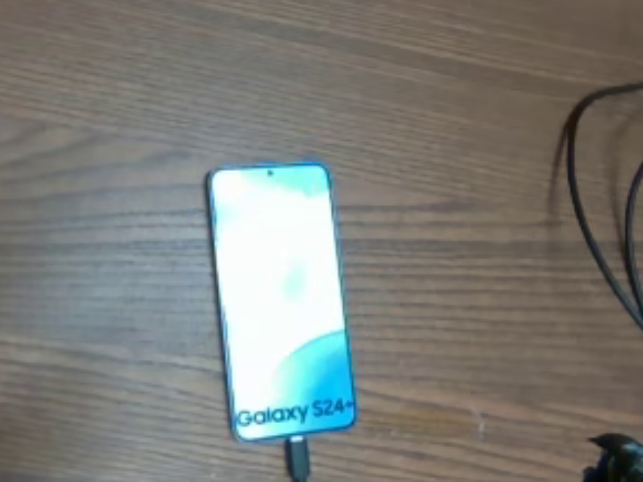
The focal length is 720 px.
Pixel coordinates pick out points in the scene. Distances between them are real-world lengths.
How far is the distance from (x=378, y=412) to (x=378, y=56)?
223 millimetres

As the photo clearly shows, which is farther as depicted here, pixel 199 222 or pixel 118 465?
pixel 199 222

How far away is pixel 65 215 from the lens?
1.264 feet

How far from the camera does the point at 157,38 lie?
41.9 centimetres

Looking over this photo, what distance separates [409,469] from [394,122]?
21.4 centimetres

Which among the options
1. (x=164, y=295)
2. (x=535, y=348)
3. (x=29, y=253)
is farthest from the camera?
(x=535, y=348)

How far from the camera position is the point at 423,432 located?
1.484 feet

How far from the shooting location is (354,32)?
469 millimetres

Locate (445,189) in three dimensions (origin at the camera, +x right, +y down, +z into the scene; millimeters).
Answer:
(76, -33, 479)

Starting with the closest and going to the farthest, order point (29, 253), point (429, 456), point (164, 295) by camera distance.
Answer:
point (29, 253) → point (164, 295) → point (429, 456)

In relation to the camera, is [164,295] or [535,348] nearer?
[164,295]

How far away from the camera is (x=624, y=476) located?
0.090m

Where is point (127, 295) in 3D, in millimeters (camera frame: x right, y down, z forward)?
(-109, 30, 393)

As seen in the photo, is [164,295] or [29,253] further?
[164,295]

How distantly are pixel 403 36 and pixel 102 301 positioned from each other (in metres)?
0.258

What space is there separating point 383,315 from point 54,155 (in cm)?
21.8

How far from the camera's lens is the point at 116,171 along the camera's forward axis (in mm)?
399

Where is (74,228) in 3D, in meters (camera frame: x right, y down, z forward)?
(-0.138, -0.007, 0.386)

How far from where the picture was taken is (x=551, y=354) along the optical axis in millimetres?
493

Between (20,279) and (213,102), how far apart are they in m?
0.154

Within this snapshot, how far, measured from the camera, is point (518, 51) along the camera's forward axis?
514 millimetres

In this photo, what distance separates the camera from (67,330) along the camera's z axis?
14.89 inches

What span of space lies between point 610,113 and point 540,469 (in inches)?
9.65
